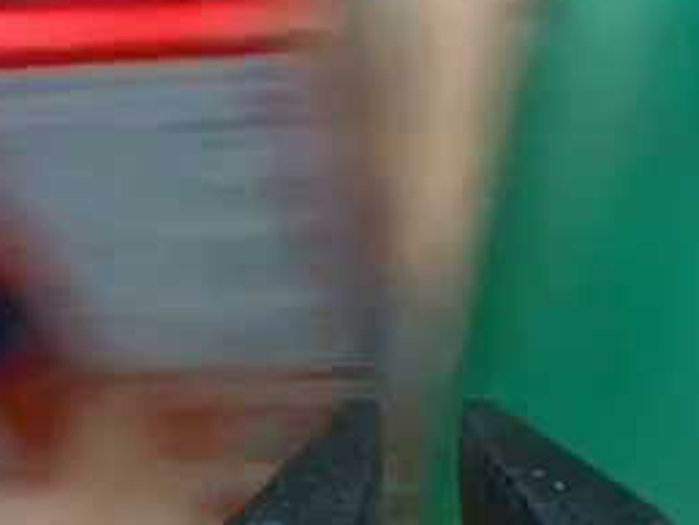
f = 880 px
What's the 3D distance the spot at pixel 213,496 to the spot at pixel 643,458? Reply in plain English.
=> I get 4.3 in.
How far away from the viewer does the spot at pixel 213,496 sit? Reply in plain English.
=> Approximately 7.1 in.
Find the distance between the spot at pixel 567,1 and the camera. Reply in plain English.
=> The depth is 13.2 in.
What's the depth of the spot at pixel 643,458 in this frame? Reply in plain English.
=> Approximately 8.6 in.
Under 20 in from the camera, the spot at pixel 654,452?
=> yes
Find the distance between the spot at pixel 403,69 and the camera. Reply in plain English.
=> I'd estimate 10.1 in.
